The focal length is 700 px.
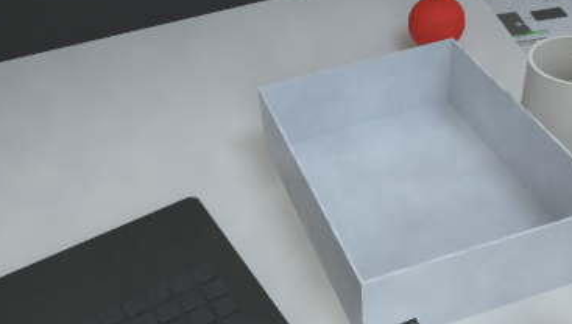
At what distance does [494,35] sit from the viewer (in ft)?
2.596

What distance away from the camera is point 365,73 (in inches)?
25.50

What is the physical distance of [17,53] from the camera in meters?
0.853

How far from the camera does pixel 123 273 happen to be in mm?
547

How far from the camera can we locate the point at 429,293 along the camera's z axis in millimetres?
465

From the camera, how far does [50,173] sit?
2.214ft

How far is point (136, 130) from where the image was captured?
2.352 ft

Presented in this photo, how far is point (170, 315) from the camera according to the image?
50.9cm
